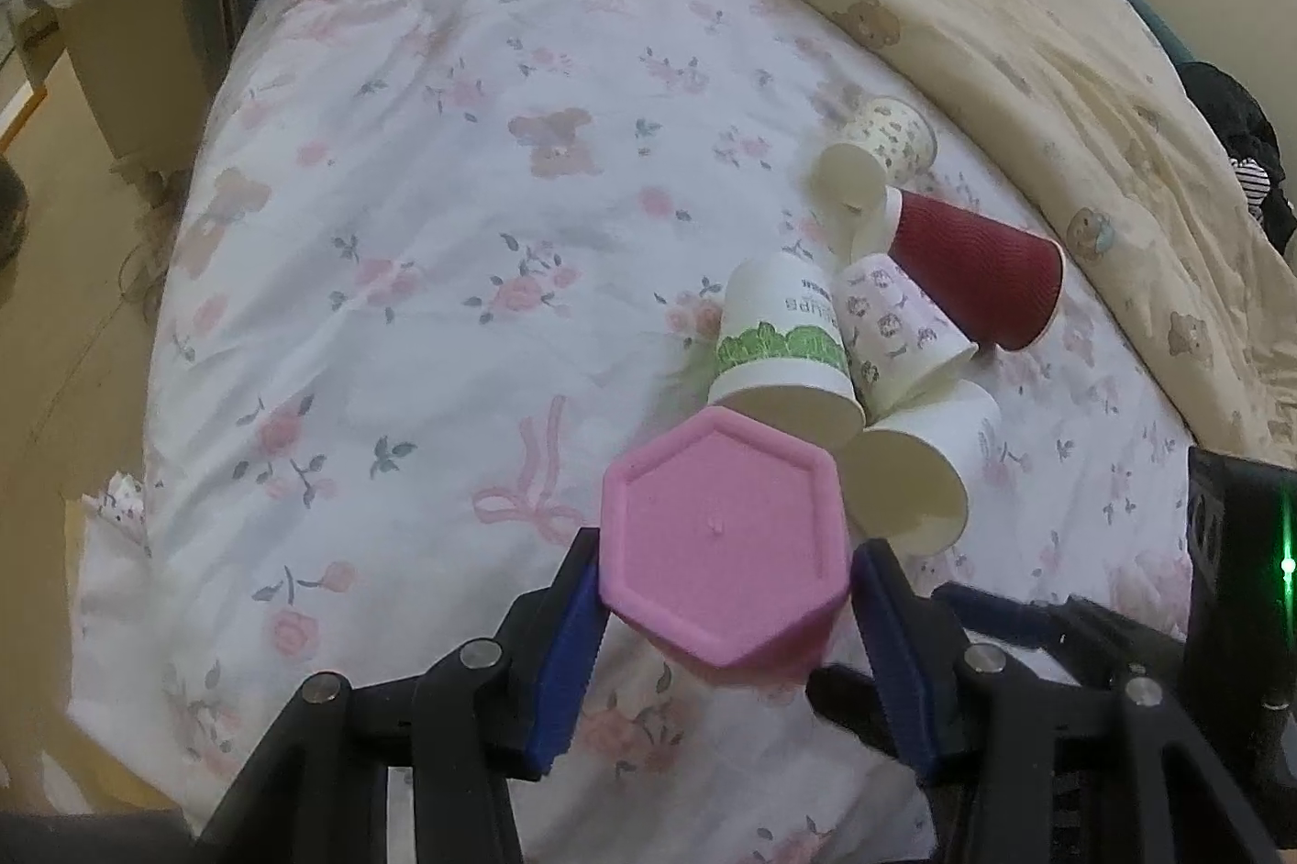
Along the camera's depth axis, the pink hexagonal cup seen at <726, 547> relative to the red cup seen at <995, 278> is closer.
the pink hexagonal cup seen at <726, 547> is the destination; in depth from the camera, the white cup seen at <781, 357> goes closer
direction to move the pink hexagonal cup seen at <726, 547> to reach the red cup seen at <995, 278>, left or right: right
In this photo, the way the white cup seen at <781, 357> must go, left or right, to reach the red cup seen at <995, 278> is right.
